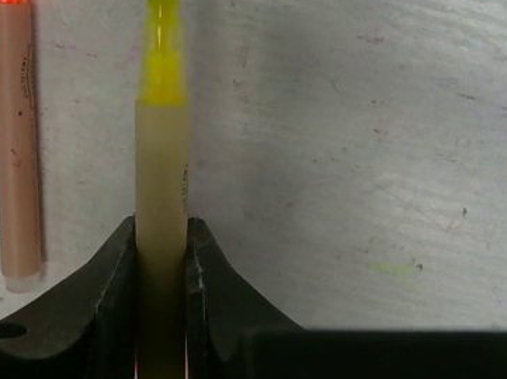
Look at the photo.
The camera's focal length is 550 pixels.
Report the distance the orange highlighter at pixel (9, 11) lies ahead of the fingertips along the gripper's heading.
36 mm
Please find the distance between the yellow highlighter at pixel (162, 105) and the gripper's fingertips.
49 mm
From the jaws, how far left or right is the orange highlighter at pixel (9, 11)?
Left: 39 mm
